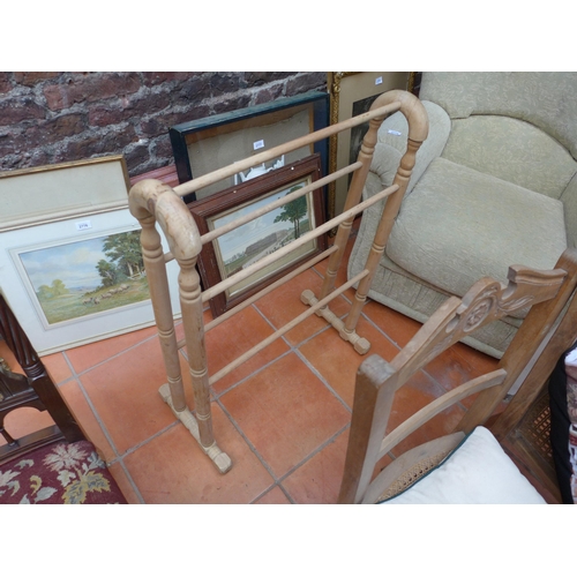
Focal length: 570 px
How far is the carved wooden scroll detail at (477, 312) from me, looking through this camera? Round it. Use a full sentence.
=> The camera is separated from the carved wooden scroll detail at (477, 312) by 104 centimetres.
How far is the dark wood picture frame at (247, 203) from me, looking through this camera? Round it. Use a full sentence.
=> The camera is separated from the dark wood picture frame at (247, 203) by 178 centimetres.
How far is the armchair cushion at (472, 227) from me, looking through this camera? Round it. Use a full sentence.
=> The camera is separated from the armchair cushion at (472, 227) by 178 centimetres.
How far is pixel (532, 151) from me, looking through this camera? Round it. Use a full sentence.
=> The camera is separated from pixel (532, 151) by 198 centimetres.
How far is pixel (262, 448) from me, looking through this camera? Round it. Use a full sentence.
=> The camera is separated from pixel (262, 448) by 168 centimetres.
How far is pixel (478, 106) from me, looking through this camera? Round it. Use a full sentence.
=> The camera is separated from pixel (478, 106) by 205 centimetres.
